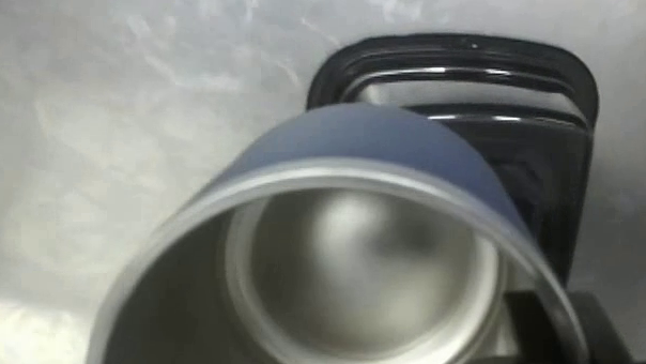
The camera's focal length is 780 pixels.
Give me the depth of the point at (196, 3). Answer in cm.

35.0 centimetres.

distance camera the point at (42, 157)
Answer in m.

About 0.376 metres from the camera.

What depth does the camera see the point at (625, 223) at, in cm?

Roughly 42.0 centimetres.

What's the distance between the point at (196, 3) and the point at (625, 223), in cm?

That's roughly 25.0 centimetres.

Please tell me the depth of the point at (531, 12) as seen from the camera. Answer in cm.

It's about 36.2 centimetres away.

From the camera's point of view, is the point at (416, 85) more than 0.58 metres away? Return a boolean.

False

